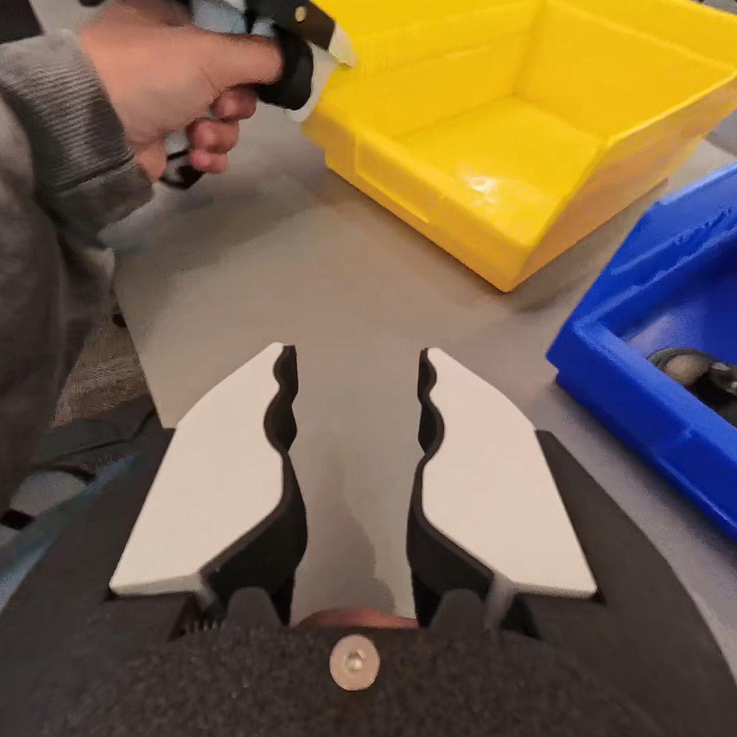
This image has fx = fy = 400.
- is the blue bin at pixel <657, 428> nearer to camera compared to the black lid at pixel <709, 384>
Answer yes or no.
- yes
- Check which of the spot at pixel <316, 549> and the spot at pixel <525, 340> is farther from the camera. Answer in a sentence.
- My answer is the spot at pixel <525, 340>.
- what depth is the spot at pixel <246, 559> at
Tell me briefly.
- Looks like 6.4 centimeters.
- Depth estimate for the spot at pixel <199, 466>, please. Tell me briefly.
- Maybe 7.9 centimeters.
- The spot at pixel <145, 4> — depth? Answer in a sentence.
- The depth is 20.3 centimeters.
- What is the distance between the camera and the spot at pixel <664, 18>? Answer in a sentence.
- It's roughly 34.6 centimeters from the lens.
